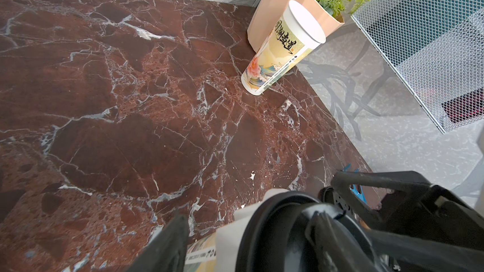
What's the range from the camera to the black lid at column 276, row 212?
(a) 0.102 m (b) 0.023 m (c) 0.048 m
a

The black lid at column 276, row 212, relative to the gripper: left side or right side?
(a) left (b) right
b

